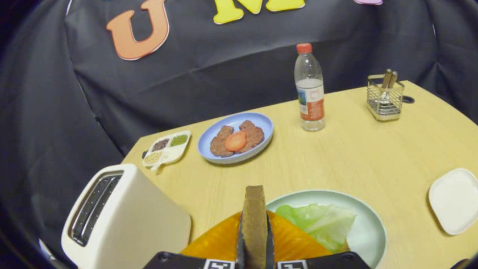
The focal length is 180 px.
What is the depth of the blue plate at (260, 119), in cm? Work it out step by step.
True span: about 21.3 cm
Edge pixels: (199, 152), (272, 125)
Span in the image = sqrt((272 - 199)^2 + (152 - 125)^2) = 78 px
Distance = focal length * true span / span in the image = 180 * 21.3 / 78 = 49.2 cm
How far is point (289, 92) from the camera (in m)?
0.74
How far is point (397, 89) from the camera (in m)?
0.32
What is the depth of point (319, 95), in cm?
39.4
